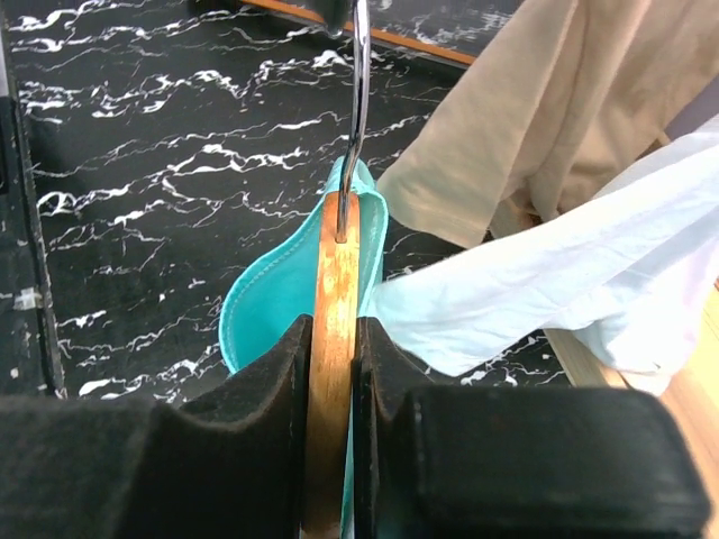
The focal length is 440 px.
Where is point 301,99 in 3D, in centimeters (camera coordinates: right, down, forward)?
(-7.1, -21.1, 53.3)

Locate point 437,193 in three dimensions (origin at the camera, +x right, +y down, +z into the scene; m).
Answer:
(0.053, -0.055, 0.305)

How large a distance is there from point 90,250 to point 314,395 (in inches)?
16.59

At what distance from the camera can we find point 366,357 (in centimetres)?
10.2

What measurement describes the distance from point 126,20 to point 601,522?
2.250 ft

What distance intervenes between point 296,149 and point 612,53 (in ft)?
1.174

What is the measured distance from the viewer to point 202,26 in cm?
55.6

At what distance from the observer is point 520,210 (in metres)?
0.441

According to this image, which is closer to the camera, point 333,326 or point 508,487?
point 508,487

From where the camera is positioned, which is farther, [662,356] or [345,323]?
[662,356]

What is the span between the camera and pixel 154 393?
0.398m

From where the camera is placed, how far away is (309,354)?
0.113 m

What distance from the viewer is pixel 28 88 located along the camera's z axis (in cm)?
49.5

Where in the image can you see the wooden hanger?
(333,259)

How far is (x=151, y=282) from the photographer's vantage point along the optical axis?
0.433 m

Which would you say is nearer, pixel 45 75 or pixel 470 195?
pixel 470 195

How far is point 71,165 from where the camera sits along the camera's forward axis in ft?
1.532

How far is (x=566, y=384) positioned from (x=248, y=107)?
46.7cm
